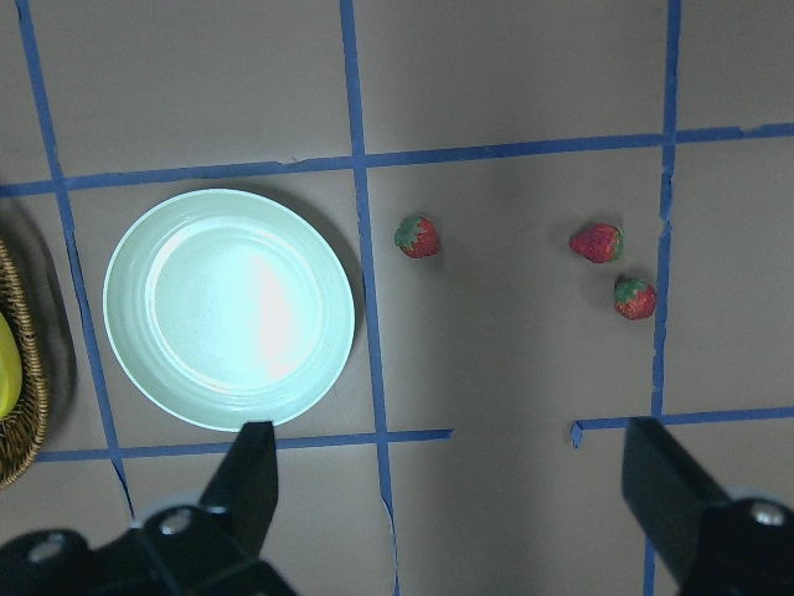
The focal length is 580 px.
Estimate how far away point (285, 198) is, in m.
0.453
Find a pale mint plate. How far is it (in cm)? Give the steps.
Location: (227, 301)
Endpoints: (114, 253), (341, 367)
Span in pixels = sqrt((341 - 114)^2 + (367 - 253)^2) = 254 px
Actual span ≈ 19.6 cm
Distance = focal length * actual span / span in pixels = 580 * 19.6 / 254 = 44.8 cm
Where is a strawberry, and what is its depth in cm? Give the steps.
Location: (599, 242)
Endpoints: (568, 243), (622, 243)
Span in pixels = 622 - 568 = 54 px
Actual span ≈ 4.0 cm
Distance = focal length * actual span / span in pixels = 580 * 4.0 / 54 = 43.0 cm
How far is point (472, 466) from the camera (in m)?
0.514
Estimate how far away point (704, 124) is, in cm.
43.9
